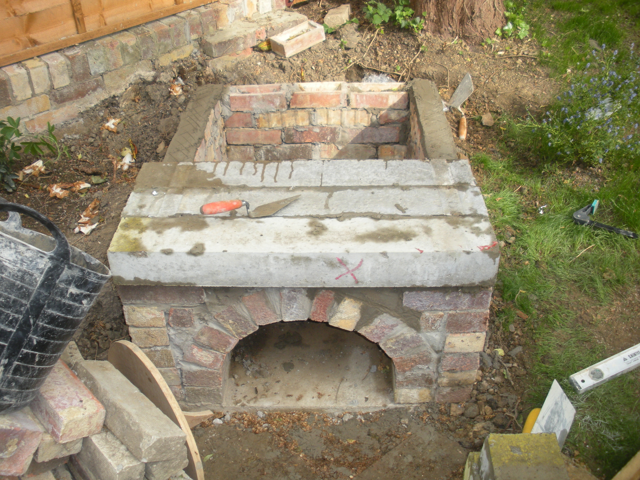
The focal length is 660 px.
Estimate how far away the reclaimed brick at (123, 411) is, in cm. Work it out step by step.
Endpoints: (76, 363), (178, 459)
Real span ≈ 30.5 cm
Apparent span = √((178 - 76)² + (459 - 363)²) = 140 px
Depth = focal length · real span / apparent span = 660 · 30.5 / 140 = 143.8 cm
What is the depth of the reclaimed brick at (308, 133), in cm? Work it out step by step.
Endpoints: (284, 134), (338, 133)
Real span ≈ 22.2 cm
Apparent span = √((338 - 284)² + (134 - 133)²) = 54 px
Depth = focal length · real span / apparent span = 660 · 22.2 / 54 = 271.3 cm
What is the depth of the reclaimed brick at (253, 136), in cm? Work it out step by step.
Endpoints: (226, 136), (281, 136)
Real span ≈ 21.8 cm
Apparent span = 281 - 226 = 55 px
Depth = focal length · real span / apparent span = 660 · 21.8 / 55 = 261.6 cm
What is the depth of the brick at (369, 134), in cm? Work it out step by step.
Endpoints: (344, 130), (400, 129)
Real span ≈ 22.1 cm
Apparent span = √((400 - 344)² + (130 - 129)²) = 56 px
Depth = focal length · real span / apparent span = 660 · 22.1 / 56 = 260.5 cm
